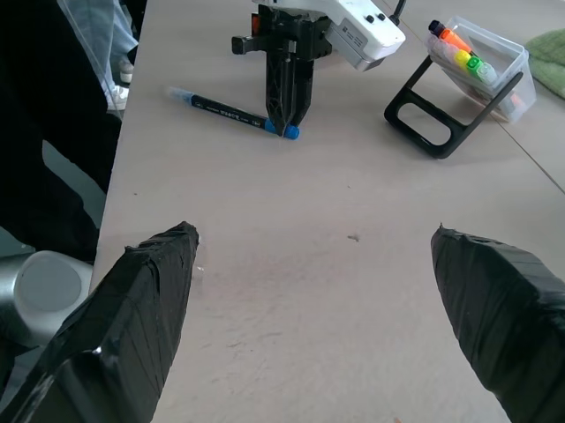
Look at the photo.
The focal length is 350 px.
Which one is closer to the lens, the spot at pixel (532, 359) or the spot at pixel (34, 293), in this image?
[A] the spot at pixel (532, 359)
[B] the spot at pixel (34, 293)
A
Which one is closer to the lens, the spot at pixel (460, 284) or the spot at pixel (483, 98), in this image?
[A] the spot at pixel (460, 284)
[B] the spot at pixel (483, 98)
A
Which one is closer to the lens, the spot at pixel (519, 320) or the spot at pixel (330, 324), in this image?
[A] the spot at pixel (519, 320)
[B] the spot at pixel (330, 324)
A
